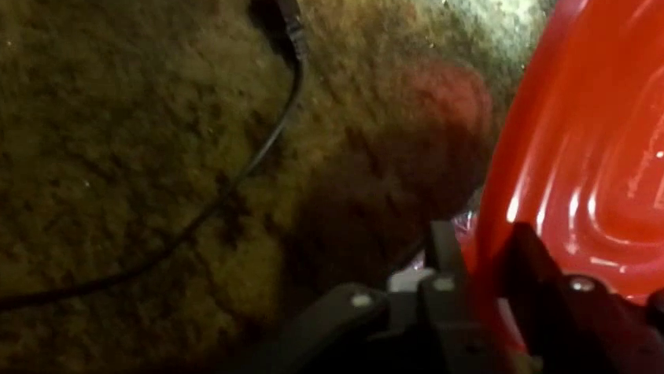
The camera is separated from the spot at (x=253, y=279) by 13 inches.
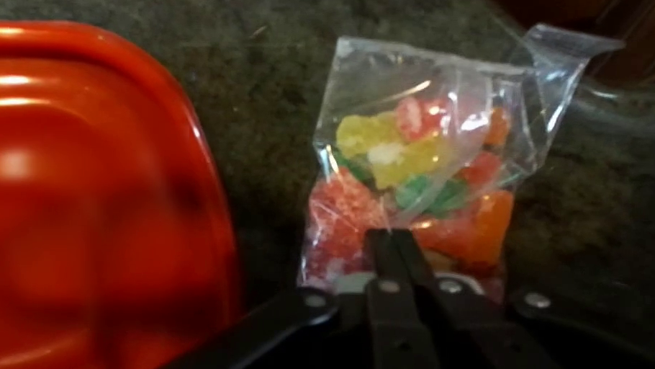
The camera is separated from the spot at (x=260, y=74) by 7 inches.
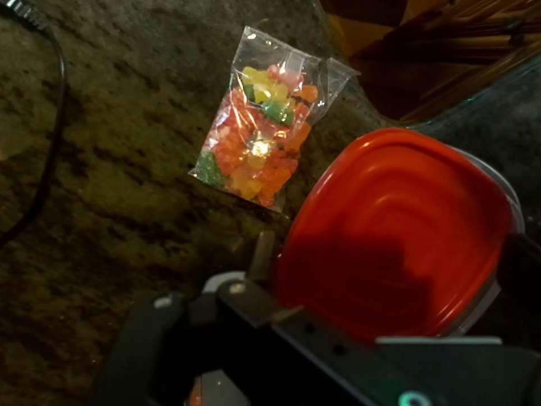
The camera is separated from the spot at (x=382, y=335) by 12 inches.
